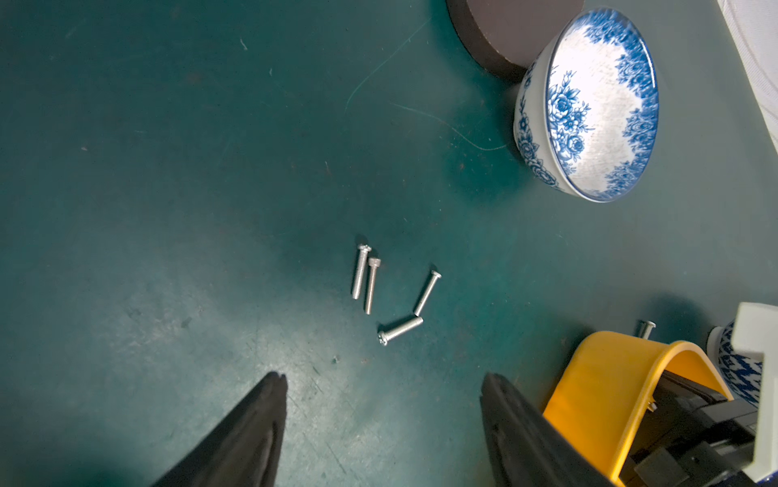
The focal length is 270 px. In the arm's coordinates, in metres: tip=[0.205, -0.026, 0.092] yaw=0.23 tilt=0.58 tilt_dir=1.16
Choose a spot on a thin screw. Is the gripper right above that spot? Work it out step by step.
Thin screw: pixel (385, 335)
Spot straight below the gripper: (337, 319)
Gap right in the image ≈ 0.030 m
Gap up in the image ≈ -0.012 m
Image right, in the arm's axes = (cos(yaw), sin(yaw)) = (cos(0.23), sin(0.23)) = (0.974, 0.228)
Image up, in the arm's axes = (-sin(yaw), cos(yaw)) = (-0.228, 0.974)
Move = gap right × image right + gap up × image up = 0.030 × (0.974, 0.228) + (-0.012) × (-0.228, 0.974) = (0.032, -0.005) m
Goal = tip + move = (0.205, -0.026) + (0.032, -0.005) = (0.237, -0.031) m
Length of the move = √(0.032² + (-0.005)²) = 0.032 m
Lined up (within 0.02 m)? 0.032 ≥ 0.02, so no
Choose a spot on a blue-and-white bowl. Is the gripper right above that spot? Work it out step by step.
Blue-and-white bowl: pixel (587, 102)
Spot straight below the gripper: (337, 319)
Gap right in the image ≈ 0.201 m
Gap up in the image ≈ 0.150 m
Image right, in the arm's axes = (cos(yaw), sin(yaw)) = (cos(0.23), sin(0.23)) = (0.974, 0.228)
Image up, in the arm's axes = (-sin(yaw), cos(yaw)) = (-0.228, 0.974)
Move = gap right × image right + gap up × image up = 0.201 × (0.974, 0.228) + 0.150 × (-0.228, 0.974) = (0.162, 0.192) m
Goal = tip + move = (0.205, -0.026) + (0.162, 0.192) = (0.367, 0.166) m
Length of the move = √(0.162² + 0.192²) = 0.251 m
Lined up (within 0.02 m)? 0.251 ≥ 0.02, so no
